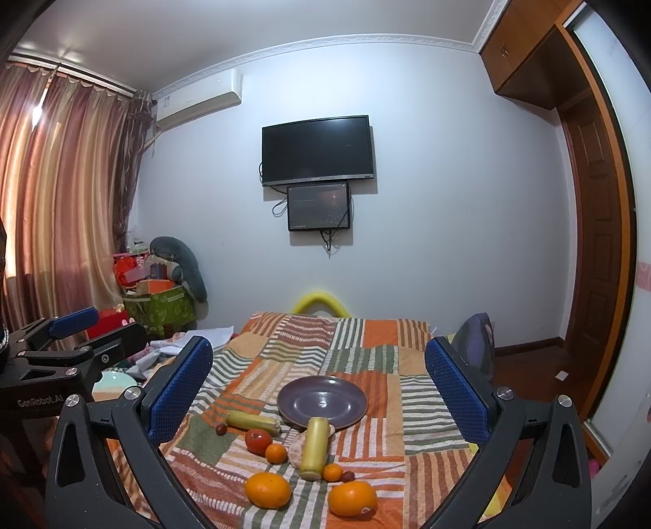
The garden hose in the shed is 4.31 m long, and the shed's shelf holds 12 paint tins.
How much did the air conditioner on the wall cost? The photo doesn't show its price, so I can't tell.
Estimate depth: point (217, 462). In cm, please. 30
Measure how much further back point (325, 81) is relative to the empty purple plate at (322, 401). In cm, please. 94
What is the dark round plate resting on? It is resting on the striped, multicoloured bed cover.
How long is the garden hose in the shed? 4.31 m
What depth would a depth sensor at the camera report for point (101, 283) in cm? 135
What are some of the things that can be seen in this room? There is a bed with a patchwork-style cover, a plate, some fruit, a wall-mounted screen, an air conditioner, curtains and a door.
